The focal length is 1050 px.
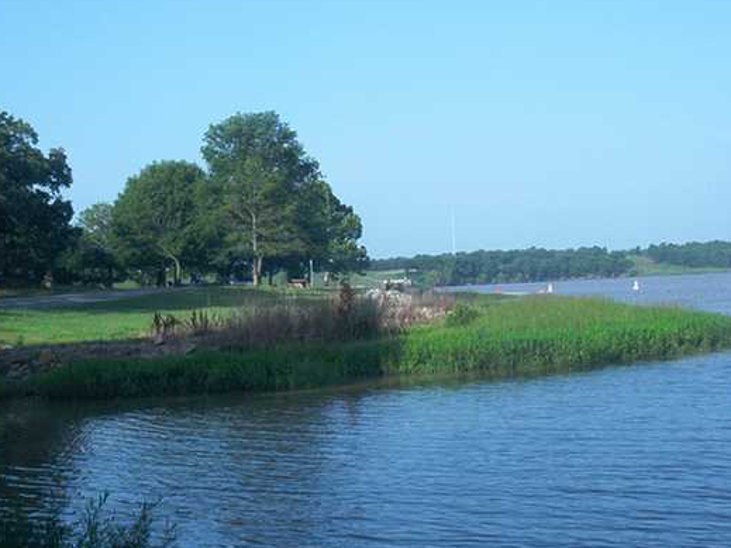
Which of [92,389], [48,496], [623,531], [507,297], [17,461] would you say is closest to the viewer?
[623,531]

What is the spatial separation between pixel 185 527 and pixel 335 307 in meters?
20.3

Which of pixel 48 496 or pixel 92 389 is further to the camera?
pixel 92 389

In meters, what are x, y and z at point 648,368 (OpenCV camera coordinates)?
(7.92, 2.64, 29.44)

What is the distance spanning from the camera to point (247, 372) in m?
26.4

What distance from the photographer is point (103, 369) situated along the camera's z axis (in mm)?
25583

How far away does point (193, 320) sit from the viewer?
31987 millimetres

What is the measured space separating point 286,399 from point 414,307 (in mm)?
12165

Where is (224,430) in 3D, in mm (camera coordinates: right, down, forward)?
(-2649, 2941, 19775)

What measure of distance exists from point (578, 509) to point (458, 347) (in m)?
17.4

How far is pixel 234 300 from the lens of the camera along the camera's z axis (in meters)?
50.7

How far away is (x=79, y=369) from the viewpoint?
25412mm

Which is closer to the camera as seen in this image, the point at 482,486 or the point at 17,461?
the point at 482,486

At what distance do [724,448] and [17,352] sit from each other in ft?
62.0

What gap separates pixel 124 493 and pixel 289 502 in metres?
2.33

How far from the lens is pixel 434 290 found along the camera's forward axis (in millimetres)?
40399

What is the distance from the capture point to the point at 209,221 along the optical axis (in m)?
79.5

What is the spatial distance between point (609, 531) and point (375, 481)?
4.10 metres

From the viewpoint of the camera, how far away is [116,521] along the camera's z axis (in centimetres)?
1195

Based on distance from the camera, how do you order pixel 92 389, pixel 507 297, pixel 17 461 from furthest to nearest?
pixel 507 297, pixel 92 389, pixel 17 461

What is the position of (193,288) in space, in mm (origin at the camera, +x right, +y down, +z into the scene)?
(-10254, 845, 62876)

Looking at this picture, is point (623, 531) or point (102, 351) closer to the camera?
point (623, 531)

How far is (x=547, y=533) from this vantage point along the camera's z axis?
11483 millimetres
